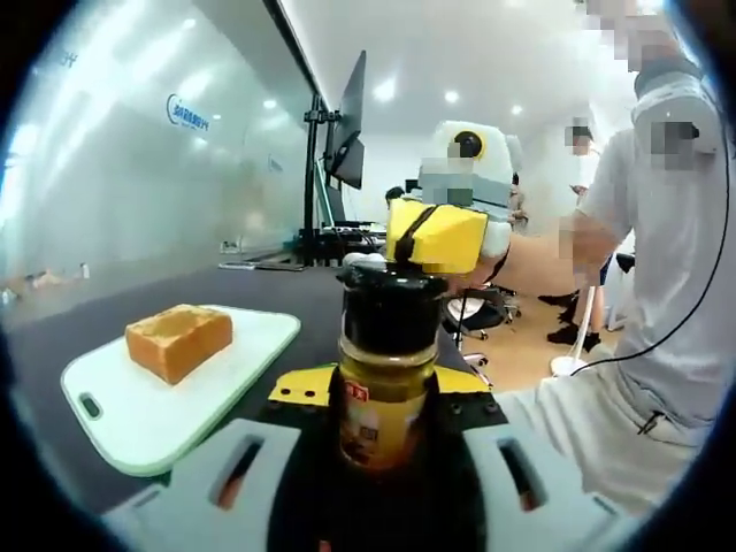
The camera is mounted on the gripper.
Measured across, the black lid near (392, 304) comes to 33 mm.
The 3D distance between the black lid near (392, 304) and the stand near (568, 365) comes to 1762 mm.
